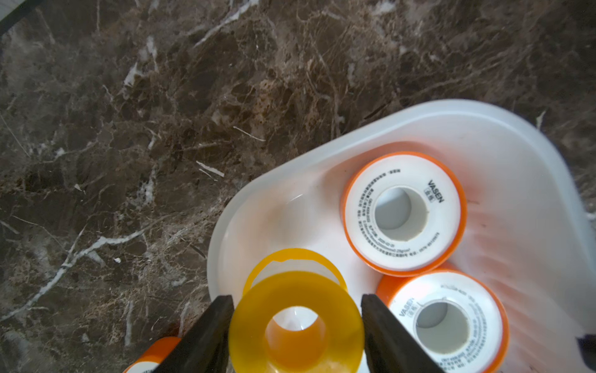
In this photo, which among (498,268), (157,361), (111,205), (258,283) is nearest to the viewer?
(258,283)

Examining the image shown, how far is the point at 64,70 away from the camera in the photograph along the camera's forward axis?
0.184 metres

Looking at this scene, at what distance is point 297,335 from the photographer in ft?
0.322

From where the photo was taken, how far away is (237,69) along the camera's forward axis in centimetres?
16.4

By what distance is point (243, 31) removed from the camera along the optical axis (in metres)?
0.161

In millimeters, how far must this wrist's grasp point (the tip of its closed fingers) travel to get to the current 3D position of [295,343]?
17

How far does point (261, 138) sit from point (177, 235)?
10.7 cm

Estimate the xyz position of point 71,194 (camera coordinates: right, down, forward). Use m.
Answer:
(-0.205, 0.007, 0.191)

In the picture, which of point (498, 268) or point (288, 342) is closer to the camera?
point (288, 342)

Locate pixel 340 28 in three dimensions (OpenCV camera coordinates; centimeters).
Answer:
(3.3, -10.7, 15.2)

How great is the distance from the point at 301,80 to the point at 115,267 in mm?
223

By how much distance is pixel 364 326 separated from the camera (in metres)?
0.089

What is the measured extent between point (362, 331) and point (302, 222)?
0.276ft

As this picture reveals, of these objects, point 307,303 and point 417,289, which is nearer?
point 307,303

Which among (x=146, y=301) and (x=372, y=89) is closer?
(x=372, y=89)

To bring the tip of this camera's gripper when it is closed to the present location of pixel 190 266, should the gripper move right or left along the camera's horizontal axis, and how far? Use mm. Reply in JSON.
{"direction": "left", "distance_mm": 90}

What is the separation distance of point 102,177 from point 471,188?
28.1 cm

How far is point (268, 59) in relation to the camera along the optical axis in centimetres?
16.0

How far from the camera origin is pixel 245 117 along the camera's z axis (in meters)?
0.165

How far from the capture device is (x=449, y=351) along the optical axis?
0.426ft

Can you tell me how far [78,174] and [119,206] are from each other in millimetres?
49

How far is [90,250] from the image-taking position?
0.192 metres

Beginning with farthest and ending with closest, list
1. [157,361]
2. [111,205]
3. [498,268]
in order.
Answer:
1. [111,205]
2. [157,361]
3. [498,268]

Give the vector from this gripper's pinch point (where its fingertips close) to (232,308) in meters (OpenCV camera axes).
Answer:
(-0.029, 0.002, 0.000)

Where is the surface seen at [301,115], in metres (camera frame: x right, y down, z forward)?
(0.004, -0.050, 0.159)

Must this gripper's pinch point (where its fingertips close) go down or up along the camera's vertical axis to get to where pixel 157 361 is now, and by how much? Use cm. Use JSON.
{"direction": "down", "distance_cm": 7.7}

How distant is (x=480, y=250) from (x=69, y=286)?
0.341m
